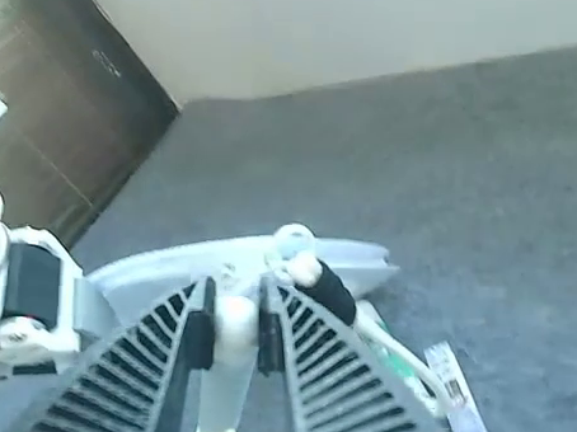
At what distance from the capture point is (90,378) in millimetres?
94

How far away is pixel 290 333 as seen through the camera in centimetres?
11.2

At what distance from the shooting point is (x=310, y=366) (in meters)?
0.102

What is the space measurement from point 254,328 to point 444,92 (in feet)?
1.459

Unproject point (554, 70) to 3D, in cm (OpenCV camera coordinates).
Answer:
(21.5, -11.8, 46.8)

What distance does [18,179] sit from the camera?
71.0cm

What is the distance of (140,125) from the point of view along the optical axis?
81.7cm

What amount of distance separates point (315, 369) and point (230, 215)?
47.4 centimetres

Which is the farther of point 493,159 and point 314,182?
point 314,182

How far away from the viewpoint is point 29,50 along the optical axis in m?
0.708

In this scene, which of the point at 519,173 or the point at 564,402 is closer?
the point at 564,402

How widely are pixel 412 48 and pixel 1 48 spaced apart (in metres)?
0.493

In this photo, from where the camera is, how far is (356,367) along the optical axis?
0.101 meters

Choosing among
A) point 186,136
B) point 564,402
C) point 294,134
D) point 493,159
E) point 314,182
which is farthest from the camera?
point 186,136

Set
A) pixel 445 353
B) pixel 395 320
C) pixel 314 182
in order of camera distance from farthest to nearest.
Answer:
pixel 314 182 > pixel 395 320 > pixel 445 353

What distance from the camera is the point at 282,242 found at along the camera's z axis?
230 millimetres

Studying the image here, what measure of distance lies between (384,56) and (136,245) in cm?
33.2

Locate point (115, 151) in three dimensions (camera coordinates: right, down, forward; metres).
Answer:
(-0.245, -0.090, 0.796)

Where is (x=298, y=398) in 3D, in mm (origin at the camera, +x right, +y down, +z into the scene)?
(1, 29, 95)

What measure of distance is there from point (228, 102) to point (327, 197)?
30.1cm

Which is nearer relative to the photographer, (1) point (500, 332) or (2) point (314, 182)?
(1) point (500, 332)

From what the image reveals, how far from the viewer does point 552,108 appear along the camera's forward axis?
0.441 meters

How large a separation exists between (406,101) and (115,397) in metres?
0.493
